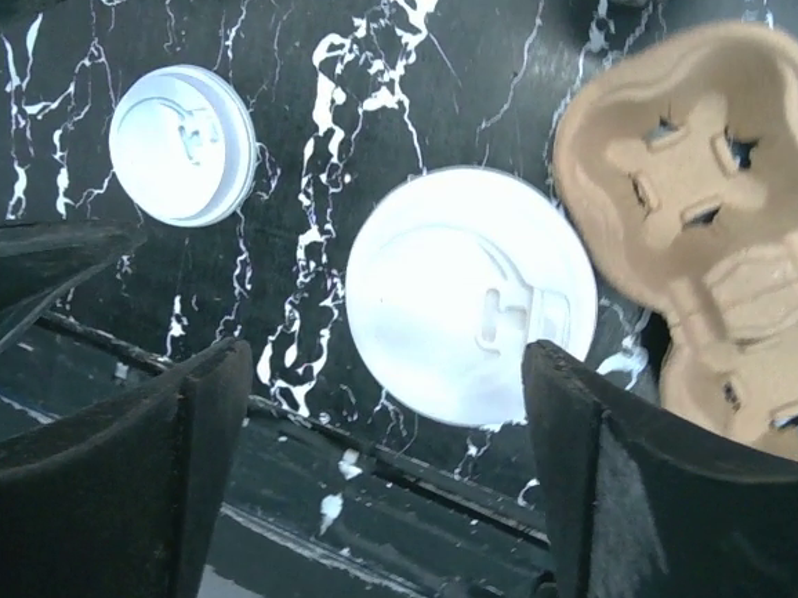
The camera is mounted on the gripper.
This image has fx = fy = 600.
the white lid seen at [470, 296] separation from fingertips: 0.06 meters
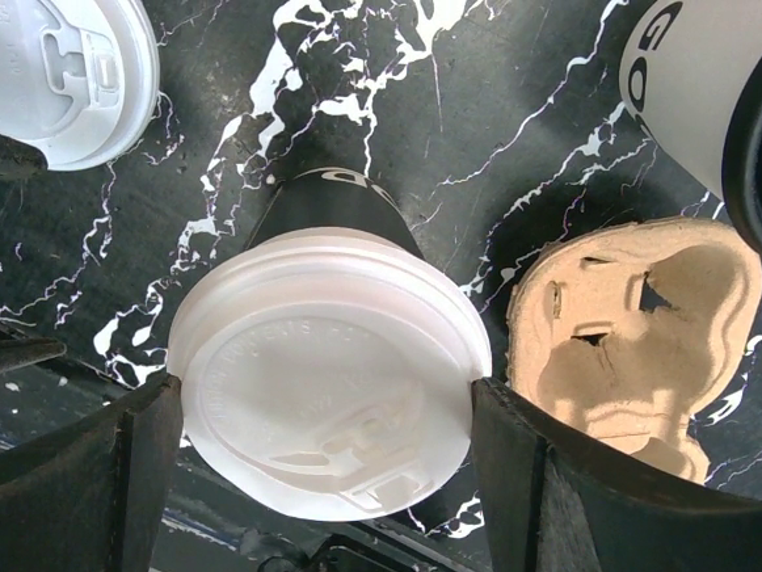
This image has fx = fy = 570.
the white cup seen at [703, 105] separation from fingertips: 0.13 meters
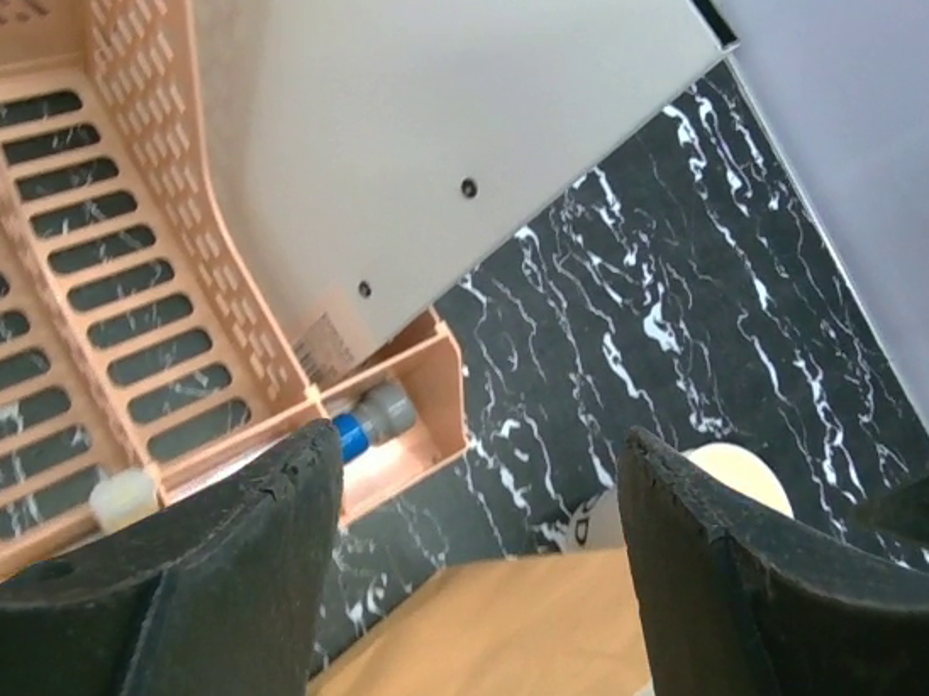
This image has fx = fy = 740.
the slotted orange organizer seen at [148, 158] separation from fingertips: 0.35 meters
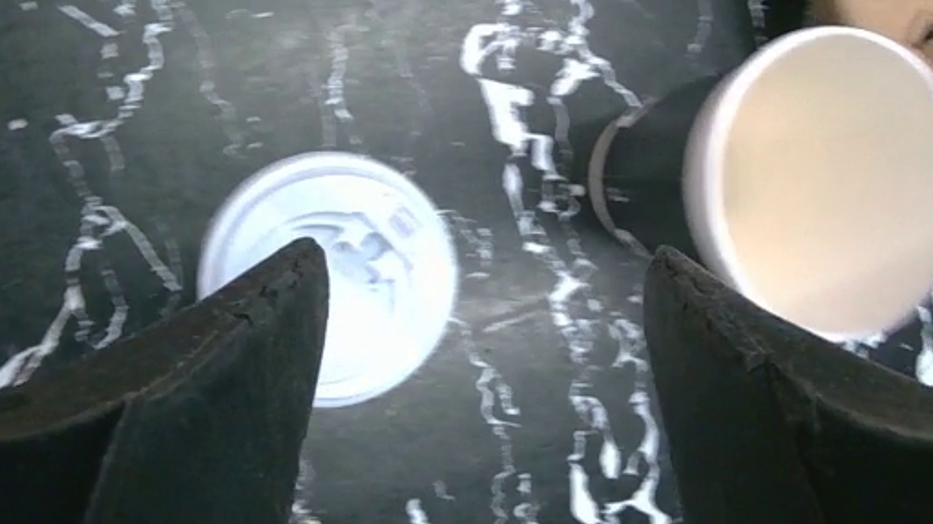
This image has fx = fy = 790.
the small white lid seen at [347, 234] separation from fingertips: 0.13 meters
